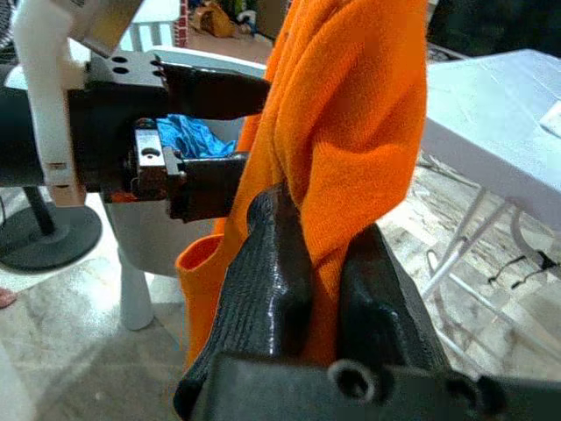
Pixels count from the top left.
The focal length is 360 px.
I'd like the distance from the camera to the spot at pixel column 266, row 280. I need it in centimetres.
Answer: 5.8 centimetres.
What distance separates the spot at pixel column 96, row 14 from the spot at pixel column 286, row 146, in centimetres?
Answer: 8.6 centimetres.
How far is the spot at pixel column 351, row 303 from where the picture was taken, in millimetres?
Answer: 60 millimetres.
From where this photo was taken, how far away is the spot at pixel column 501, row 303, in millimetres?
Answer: 1187 millimetres.
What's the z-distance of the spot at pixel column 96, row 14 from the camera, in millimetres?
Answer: 114 millimetres.
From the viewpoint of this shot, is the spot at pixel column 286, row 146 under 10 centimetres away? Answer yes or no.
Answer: Yes.
